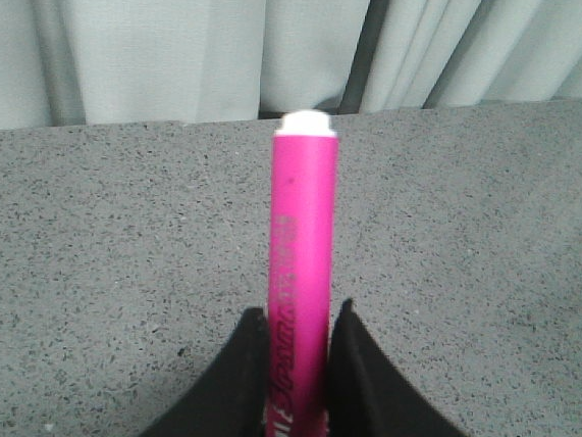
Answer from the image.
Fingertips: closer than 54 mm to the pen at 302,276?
Yep
